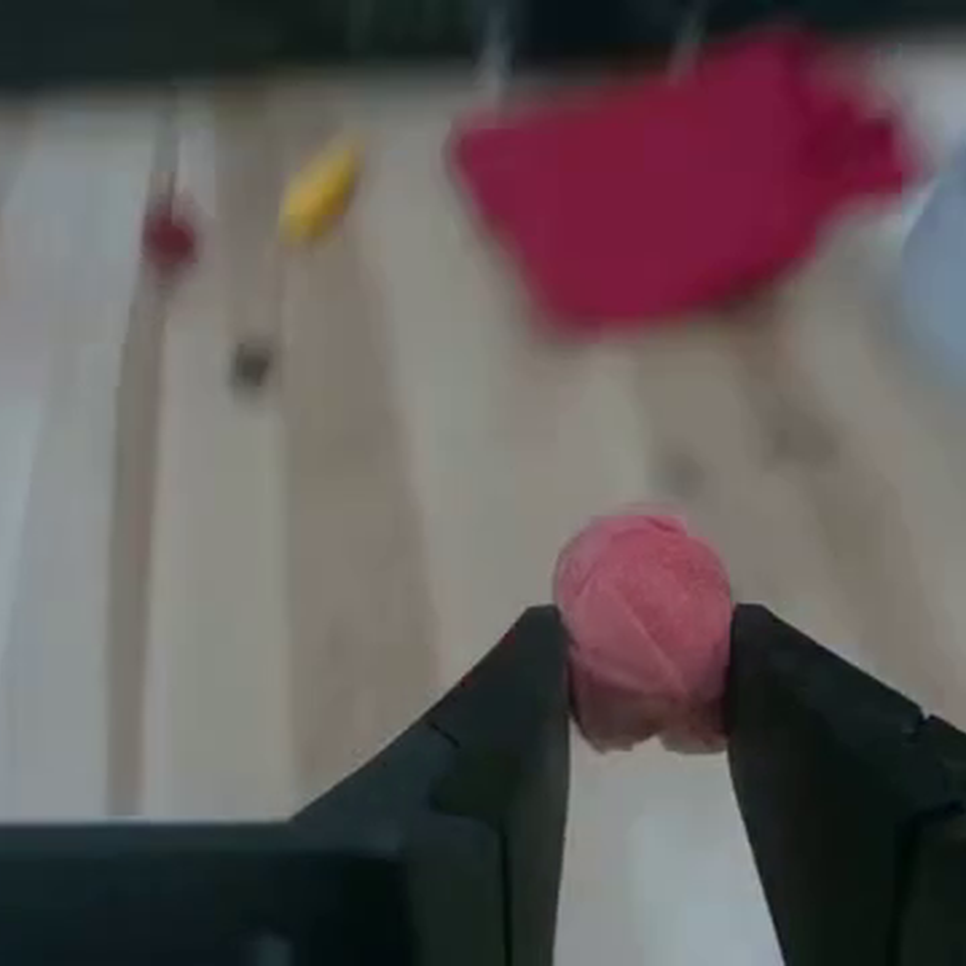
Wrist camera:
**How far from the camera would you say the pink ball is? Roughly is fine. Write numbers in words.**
one hundred three millimetres

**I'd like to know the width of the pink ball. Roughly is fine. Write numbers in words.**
eighteen millimetres

